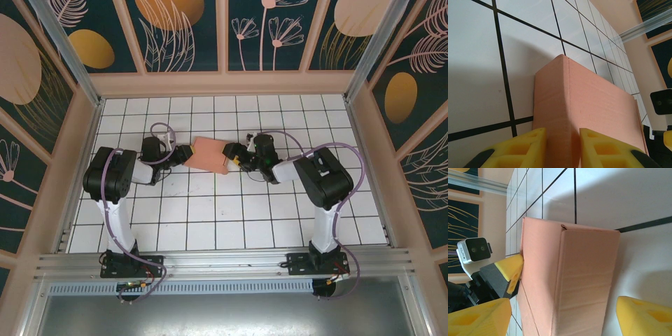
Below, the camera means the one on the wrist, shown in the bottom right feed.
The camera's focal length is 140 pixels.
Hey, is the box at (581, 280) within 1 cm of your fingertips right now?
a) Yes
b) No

b

